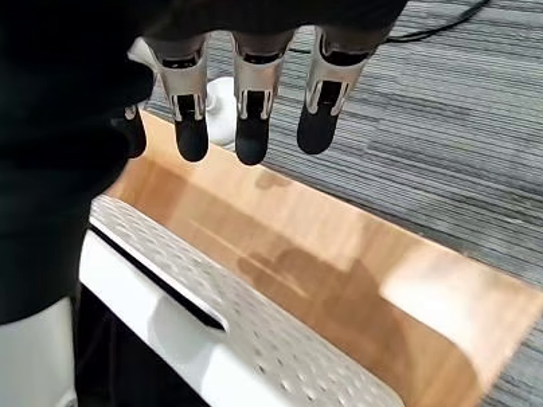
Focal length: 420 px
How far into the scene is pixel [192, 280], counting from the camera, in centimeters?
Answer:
16.4
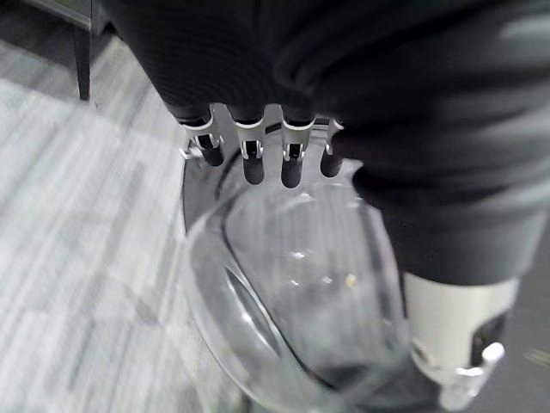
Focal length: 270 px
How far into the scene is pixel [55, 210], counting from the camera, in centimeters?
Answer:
54.7
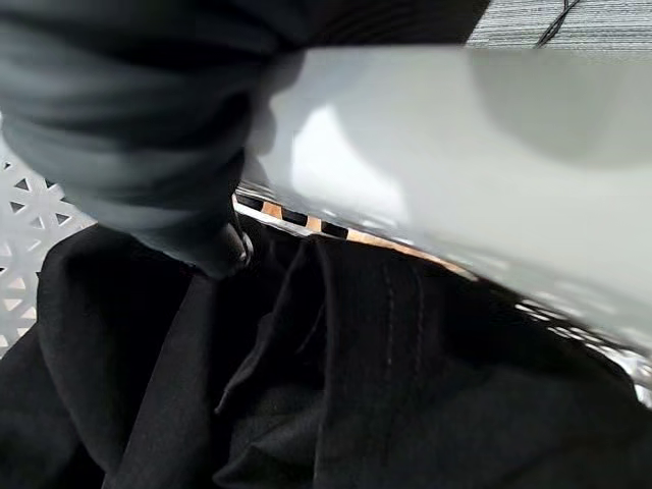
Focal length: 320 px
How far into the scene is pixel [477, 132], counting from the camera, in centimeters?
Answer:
5.2
